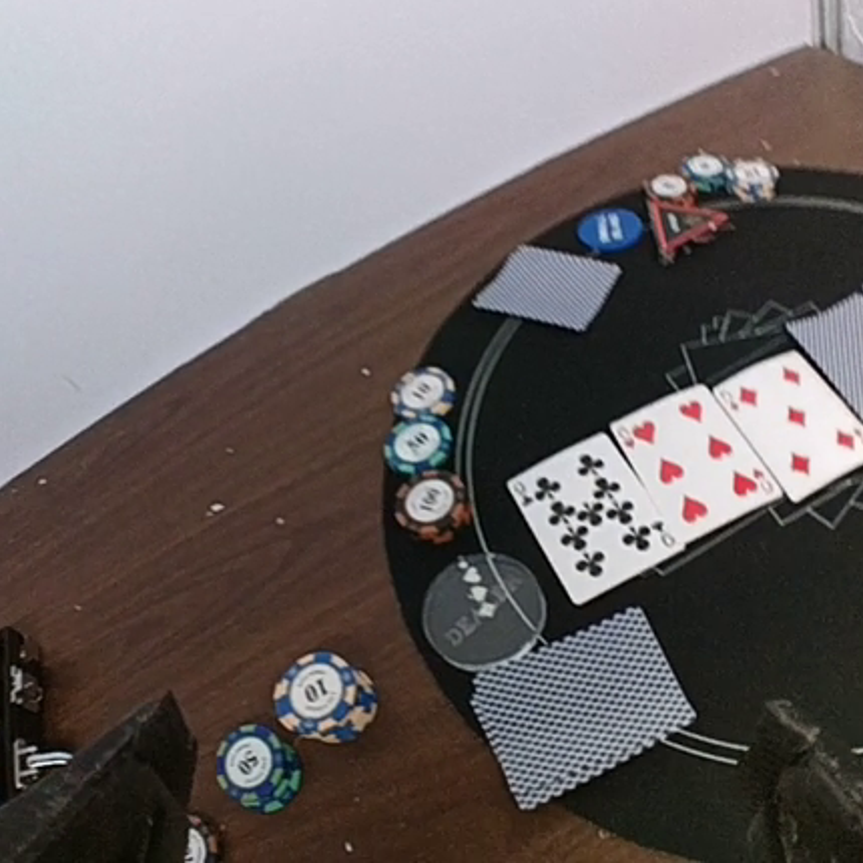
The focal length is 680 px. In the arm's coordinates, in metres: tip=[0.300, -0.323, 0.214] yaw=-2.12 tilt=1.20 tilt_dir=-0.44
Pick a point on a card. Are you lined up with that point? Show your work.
Card: pixel (693, 460)
Where the gripper would land if lowered straight down: (595, 853)
Error right in the picture ~ 0.070 m
Error up in the picture ~ 0.188 m
Picture right, in the arm's axes = (cos(yaw), sin(yaw)) = (cos(-2.12), sin(-2.12)) = (-0.522, -0.853)
Picture up, in the arm's axes = (-sin(yaw), cos(yaw)) = (0.853, -0.522)
Move = error right * picture right + error up * picture up = 0.070 * (-0.522, -0.853) + 0.188 * (0.853, -0.522) = (0.124, -0.158) m
Goal = tip + move = (0.300, -0.323) + (0.124, -0.158) = (0.424, -0.481) m
Distance to move = sqrt(0.124**2 + (-0.158)**2) = 0.201 m
Lined up (within 0.02 m)? 0.201 >= 0.02, so no
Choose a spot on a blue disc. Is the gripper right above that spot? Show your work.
Blue disc: pixel (613, 229)
Where the gripper would land if lowered straight down: (595, 853)
Error right in the picture ~ 0.061 m
Error up in the picture ~ 0.398 m
Picture right, in the arm's axes = (cos(yaw), sin(yaw)) = (cos(-2.12), sin(-2.12)) = (-0.522, -0.853)
Picture up, in the arm's axes = (-sin(yaw), cos(yaw)) = (0.853, -0.522)
Move = error right * picture right + error up * picture up = 0.061 * (-0.522, -0.853) + 0.398 * (0.853, -0.522) = (0.308, -0.260) m
Goal = tip + move = (0.300, -0.323) + (0.308, -0.260) = (0.608, -0.583) m
Distance to move = sqrt(0.308**2 + (-0.260)**2) = 0.403 m
Lined up (within 0.02 m)? 0.403 >= 0.02, so no
